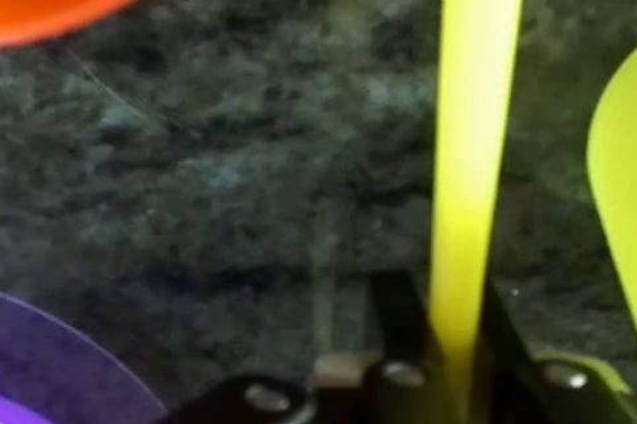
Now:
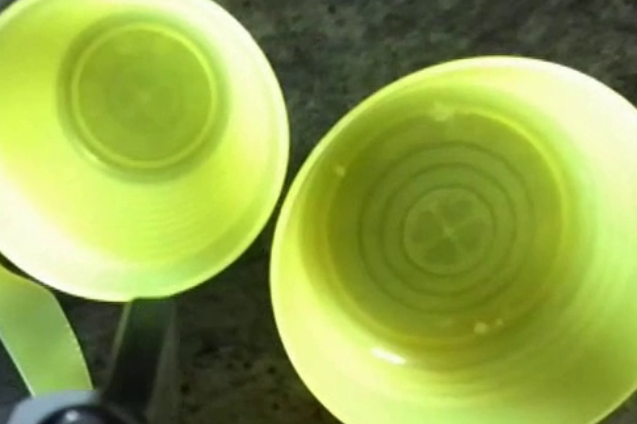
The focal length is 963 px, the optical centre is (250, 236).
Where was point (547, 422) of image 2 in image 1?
out of view
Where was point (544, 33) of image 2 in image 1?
out of view
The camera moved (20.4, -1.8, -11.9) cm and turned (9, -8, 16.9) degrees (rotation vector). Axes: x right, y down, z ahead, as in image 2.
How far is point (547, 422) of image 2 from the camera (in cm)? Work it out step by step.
In image 1: out of view, so can't triangulate
Depth ≈ 28.8 cm
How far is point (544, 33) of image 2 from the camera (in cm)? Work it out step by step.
In image 1: out of view, so can't triangulate
Depth ≈ 29.9 cm
